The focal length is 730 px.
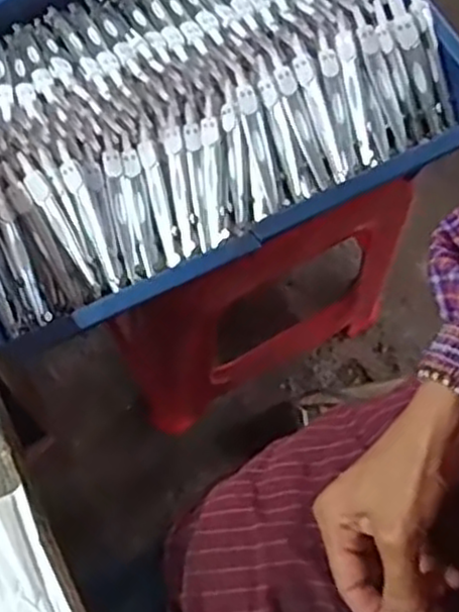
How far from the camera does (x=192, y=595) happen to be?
0.433 metres

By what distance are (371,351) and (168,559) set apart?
629 mm

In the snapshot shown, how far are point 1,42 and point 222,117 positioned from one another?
18.8 cm

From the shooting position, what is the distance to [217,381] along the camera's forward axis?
2.799 feet

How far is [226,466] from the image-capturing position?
3.239ft

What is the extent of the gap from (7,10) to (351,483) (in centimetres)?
44.2

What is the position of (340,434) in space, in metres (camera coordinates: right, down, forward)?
(0.073, 0.085, 0.511)

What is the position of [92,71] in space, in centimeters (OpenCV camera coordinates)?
(-10.2, -17.4, 52.2)

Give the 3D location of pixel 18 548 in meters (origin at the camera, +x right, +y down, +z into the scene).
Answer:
(-0.108, 0.122, 0.372)

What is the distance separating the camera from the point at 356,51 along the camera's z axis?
0.571 meters

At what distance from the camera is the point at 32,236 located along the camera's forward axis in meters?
0.532

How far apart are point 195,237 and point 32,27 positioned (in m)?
0.217

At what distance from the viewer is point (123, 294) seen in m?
0.505

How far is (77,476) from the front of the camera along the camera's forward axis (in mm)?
966

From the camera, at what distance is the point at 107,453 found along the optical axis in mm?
984

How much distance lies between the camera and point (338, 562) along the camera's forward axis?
40.7 centimetres
